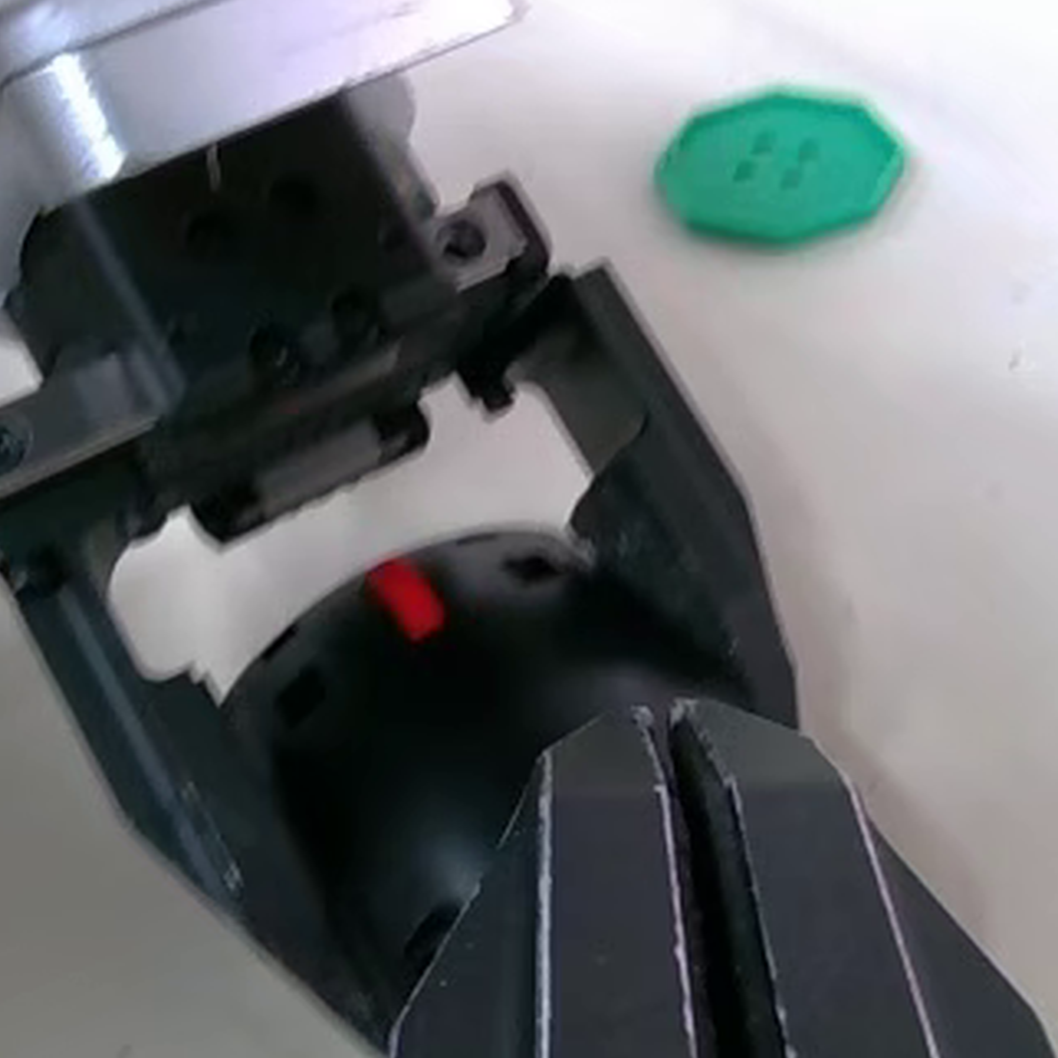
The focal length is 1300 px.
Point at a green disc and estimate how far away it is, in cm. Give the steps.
Position in the image: (780, 165)
Edges: (662, 167), (905, 167)
Apparent span = 905 - 662 = 243 px
True span ≈ 5.0 cm
Distance = focal length × true span / apparent span = 1300 × 5.0 / 243 = 26.7 cm
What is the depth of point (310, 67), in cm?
11.2
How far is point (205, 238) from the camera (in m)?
0.145
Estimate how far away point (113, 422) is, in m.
0.145
